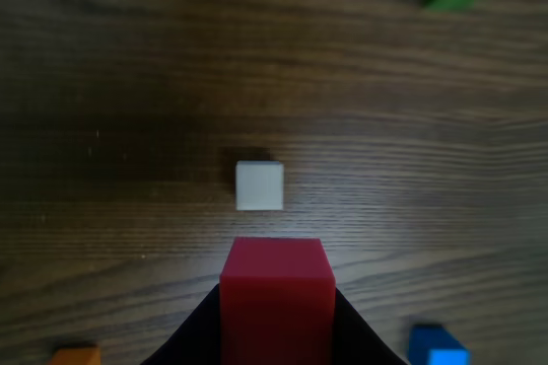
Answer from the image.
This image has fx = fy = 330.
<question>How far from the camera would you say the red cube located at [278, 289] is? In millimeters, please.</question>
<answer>81 mm</answer>
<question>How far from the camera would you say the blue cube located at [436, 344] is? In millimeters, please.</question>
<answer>216 mm</answer>
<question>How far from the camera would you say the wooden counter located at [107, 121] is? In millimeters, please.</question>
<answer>196 mm</answer>
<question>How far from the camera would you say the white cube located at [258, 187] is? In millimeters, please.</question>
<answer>191 mm</answer>
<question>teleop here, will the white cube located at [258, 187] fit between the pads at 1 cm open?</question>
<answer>no</answer>
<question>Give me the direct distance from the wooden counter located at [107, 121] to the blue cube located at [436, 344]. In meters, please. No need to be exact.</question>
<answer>0.25 m</answer>
